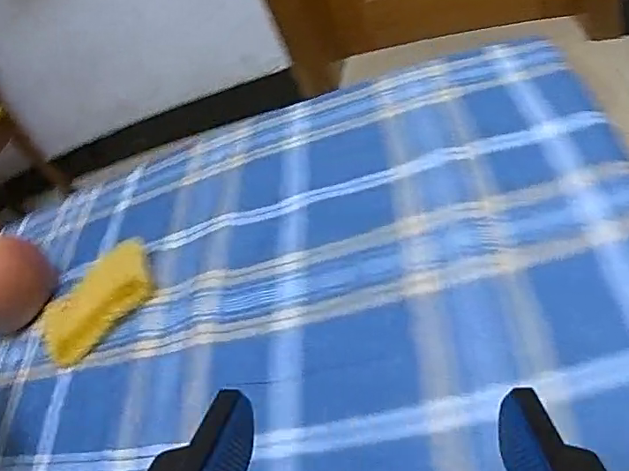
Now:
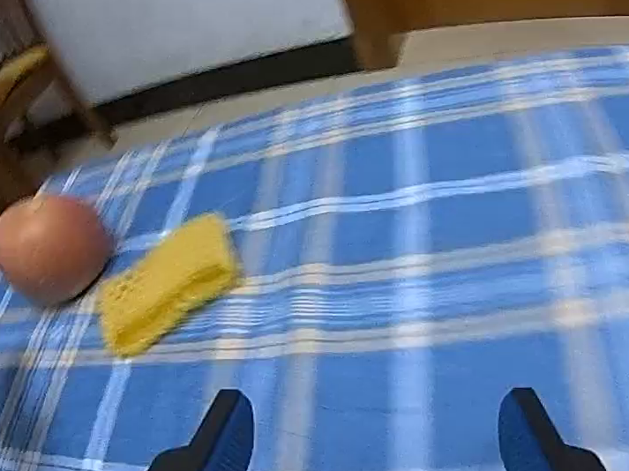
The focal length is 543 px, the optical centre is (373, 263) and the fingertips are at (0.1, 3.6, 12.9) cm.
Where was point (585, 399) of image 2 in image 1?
[430, 354]
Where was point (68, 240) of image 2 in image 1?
[17, 273]
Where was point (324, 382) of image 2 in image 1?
[218, 365]
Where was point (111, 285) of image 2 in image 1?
[54, 308]
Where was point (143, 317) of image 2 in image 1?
[78, 331]
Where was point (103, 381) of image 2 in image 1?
[50, 389]
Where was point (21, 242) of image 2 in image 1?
out of view
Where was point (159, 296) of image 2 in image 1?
[90, 311]
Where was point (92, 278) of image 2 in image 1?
[40, 306]
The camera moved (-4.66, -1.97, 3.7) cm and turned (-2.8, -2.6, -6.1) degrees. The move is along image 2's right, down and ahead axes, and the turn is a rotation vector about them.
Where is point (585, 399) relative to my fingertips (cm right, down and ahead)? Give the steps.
Match in image 1: (430, 354)
Lens distortion: too large to triangulate
Estimated depth ≈ 18.0 cm
Right of the camera ≈ 7.6 cm
Down from the camera ≈ 4.9 cm
Offset = (right, down, depth) - fingertips = (7.6, 4.9, 18.0) - (0.1, 3.6, 12.9) = (7.5, 1.3, 5.1) cm
Would the fingertips close on that exact spot? no
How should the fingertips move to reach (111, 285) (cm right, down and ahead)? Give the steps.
Match in image 1: (54, 308)
Lens distortion: noticeable, but triangulation still works here
Without the rotation = (54, 308) rotated by (2.8, 2.6, 6.1) degrees = (85, 249)
Shift in y = 249 - 285 = -36 px
Pixels from centre = 249 - 263 = -14 px
Depth = (focal length * move down - pixels from centre * move ahead) / shift = (543 * (-1.97) - (-14) * 3.7) / (-36) = (-1069.71 - (-51.8)) / (-36) = -1017.91 / (-36) = 28.3 cm
Right of the camera ≈ -14.8 cm
Down from the camera ≈ 1.2 cm
Offset = (right, down, depth) - fingertips = (-14.8, 1.2, 28.3) - (0.1, 3.6, 12.9) = (-14.9, -2.4, 15.4) cm
Would the fingertips close on that exact spot? no
